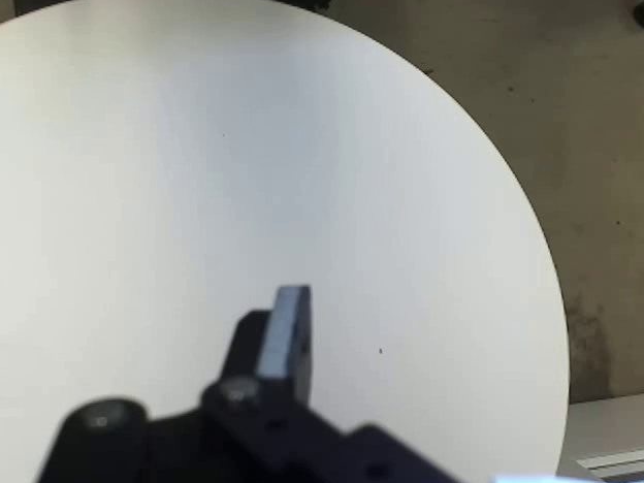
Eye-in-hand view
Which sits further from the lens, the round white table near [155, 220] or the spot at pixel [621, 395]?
spot at pixel [621, 395]
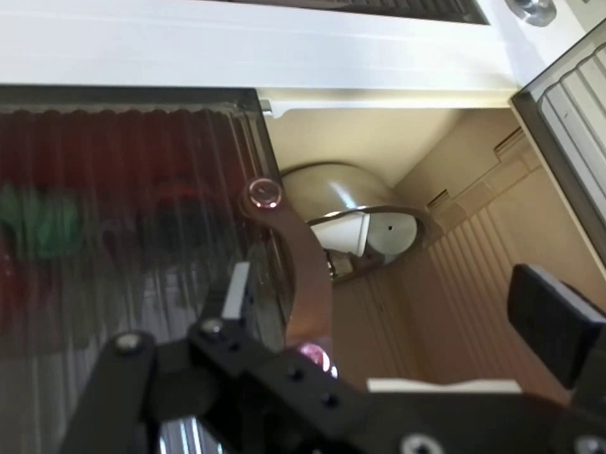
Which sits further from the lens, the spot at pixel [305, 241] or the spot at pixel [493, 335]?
spot at pixel [493, 335]
